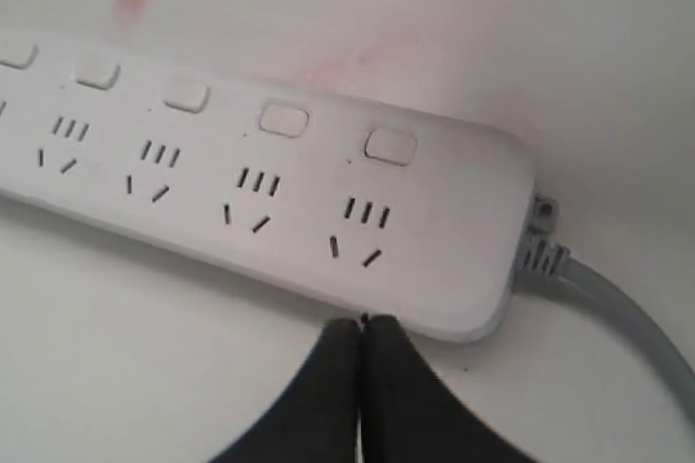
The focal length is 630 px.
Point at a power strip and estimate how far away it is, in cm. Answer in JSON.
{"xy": [356, 204], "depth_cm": 20.7}
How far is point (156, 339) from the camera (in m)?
0.241
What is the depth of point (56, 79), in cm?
25.3
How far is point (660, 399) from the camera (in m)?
0.202
